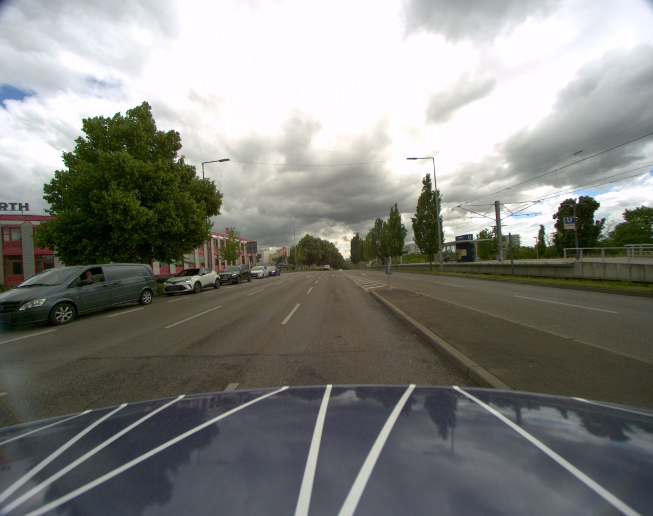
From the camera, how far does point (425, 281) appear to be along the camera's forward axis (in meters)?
16.5

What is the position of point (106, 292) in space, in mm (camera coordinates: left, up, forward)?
(7834, -1224, 8896)

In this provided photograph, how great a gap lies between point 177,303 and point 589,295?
55.4 feet

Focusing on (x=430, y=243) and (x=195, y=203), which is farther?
(x=430, y=243)

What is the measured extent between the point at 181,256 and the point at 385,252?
31.1 metres

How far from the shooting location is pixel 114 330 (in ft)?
22.3

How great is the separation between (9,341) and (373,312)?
31.7ft

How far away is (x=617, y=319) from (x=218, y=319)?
1060cm

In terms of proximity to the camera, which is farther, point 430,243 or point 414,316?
point 430,243

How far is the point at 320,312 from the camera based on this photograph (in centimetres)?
812

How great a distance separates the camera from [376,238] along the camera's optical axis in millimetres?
47261

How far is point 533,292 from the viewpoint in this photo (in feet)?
34.5

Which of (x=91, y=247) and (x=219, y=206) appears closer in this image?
(x=91, y=247)

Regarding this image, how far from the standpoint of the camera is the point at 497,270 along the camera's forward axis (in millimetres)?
23643

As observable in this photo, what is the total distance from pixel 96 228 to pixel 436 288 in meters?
18.1

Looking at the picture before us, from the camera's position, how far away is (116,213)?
489 inches

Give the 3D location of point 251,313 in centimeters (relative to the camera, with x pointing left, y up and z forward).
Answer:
(251, -188, 833)

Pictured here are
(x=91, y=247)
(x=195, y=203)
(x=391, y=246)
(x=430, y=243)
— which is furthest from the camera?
(x=391, y=246)

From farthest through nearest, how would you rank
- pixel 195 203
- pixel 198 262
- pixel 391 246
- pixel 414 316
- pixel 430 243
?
pixel 198 262 → pixel 391 246 → pixel 430 243 → pixel 195 203 → pixel 414 316

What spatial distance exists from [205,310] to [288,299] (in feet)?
10.9

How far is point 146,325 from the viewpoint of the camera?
725 centimetres

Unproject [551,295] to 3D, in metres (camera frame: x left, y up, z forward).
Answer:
(-8.91, -1.48, 9.54)

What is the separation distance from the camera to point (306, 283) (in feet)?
63.6
